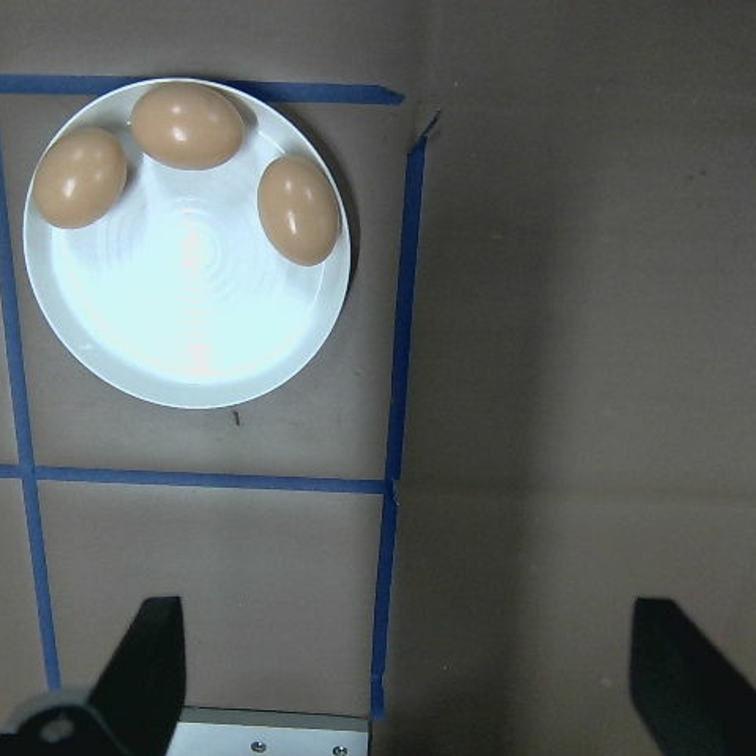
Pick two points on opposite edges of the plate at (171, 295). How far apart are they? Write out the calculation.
Real size ≈ 18.3 cm
Edge pixels: (24, 243), (349, 243)
Apparent size = 349 - 24 = 325 px
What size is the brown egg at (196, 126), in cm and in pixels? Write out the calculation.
Real size ≈ 5.7 cm
Edge pixels: (131, 126), (243, 126)
Apparent size = 243 - 131 = 112 px
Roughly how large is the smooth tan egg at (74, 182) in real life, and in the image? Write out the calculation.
Real size ≈ 5.5 cm
Edge pixels: (43, 214), (116, 141)
Apparent size = √((116 - 43)² + (214 - 141)²) = 103 px
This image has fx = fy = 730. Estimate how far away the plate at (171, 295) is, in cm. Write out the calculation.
Depth = focal length · real size / apparent size = 730 · 18.3 / 325 = 41.1 cm
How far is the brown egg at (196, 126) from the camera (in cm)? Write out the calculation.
Depth = focal length · real size / apparent size = 730 · 5.7 / 112 = 37.2 cm
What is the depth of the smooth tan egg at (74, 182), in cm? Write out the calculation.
Depth = focal length · real size / apparent size = 730 · 5.5 / 103 = 39.0 cm
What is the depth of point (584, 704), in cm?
52.1
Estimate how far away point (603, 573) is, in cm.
48.5
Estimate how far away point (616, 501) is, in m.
0.467
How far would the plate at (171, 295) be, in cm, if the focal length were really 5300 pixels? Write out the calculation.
Depth = focal length · real size / apparent size = 5300 · 18.3 / 325 = 298.4 cm
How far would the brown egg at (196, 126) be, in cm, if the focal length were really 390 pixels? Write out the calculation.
Depth = focal length · real size / apparent size = 390 · 5.7 / 112 = 19.8 cm
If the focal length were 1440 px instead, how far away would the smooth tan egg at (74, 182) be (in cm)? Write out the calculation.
Depth = focal length · real size / apparent size = 1440 · 5.5 / 103 = 76.9 cm
